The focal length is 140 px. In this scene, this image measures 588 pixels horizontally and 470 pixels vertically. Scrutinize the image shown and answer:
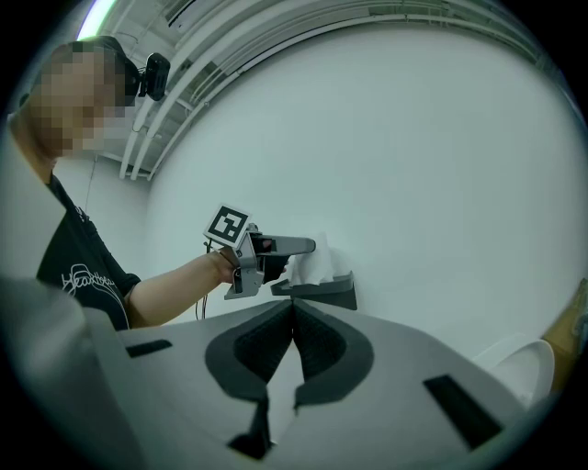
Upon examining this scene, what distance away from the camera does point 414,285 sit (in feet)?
0.81

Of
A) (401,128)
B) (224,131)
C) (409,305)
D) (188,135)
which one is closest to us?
(409,305)

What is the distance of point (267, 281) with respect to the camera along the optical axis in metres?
0.29

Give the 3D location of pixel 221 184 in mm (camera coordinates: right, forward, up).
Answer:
(-321, 553, 215)

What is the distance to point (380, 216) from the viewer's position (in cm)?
29.7

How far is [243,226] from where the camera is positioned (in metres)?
0.21

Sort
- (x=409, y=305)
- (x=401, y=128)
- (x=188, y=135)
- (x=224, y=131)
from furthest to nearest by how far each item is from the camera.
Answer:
(x=188, y=135), (x=224, y=131), (x=401, y=128), (x=409, y=305)

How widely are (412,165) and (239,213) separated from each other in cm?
42.0

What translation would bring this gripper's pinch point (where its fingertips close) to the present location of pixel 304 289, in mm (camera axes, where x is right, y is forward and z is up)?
(26, 148, -56)

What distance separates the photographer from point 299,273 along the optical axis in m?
0.27

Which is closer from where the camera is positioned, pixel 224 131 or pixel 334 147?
pixel 334 147

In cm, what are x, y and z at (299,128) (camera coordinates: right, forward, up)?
(1.8, 41.9, 36.3)

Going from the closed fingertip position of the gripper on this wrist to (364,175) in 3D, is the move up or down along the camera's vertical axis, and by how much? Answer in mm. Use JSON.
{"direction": "up", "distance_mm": 200}

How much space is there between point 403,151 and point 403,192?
120 millimetres

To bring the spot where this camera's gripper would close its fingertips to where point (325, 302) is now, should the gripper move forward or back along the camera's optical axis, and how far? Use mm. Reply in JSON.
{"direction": "forward", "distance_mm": 214}

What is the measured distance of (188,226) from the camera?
25.37 inches

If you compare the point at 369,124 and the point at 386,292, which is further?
the point at 369,124

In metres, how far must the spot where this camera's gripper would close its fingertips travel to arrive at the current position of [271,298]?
0.32

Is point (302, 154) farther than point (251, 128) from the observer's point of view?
No

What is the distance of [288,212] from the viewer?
39.8 cm

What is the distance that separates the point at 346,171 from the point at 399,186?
0.458 feet

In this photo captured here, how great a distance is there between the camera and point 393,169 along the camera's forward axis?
0.957 feet

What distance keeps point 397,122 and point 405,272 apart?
0.42 m

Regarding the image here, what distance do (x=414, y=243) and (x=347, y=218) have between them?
0.560 ft

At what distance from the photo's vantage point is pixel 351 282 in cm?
23.0

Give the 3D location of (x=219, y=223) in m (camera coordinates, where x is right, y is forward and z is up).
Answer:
(-0.121, 0.207, 0.015)

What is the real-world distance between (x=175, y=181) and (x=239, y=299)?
1.05 meters
